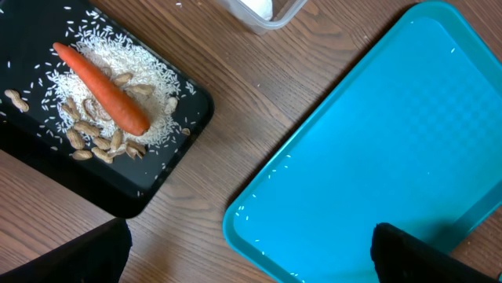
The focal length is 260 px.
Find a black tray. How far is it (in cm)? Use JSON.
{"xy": [119, 185], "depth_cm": 32.9}
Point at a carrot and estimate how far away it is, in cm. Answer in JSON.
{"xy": [129, 118], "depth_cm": 27.8}
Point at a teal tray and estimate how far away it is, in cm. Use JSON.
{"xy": [389, 159], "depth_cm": 35.3}
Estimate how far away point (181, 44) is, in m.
0.301
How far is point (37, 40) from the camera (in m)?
0.284
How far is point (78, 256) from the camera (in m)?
0.068
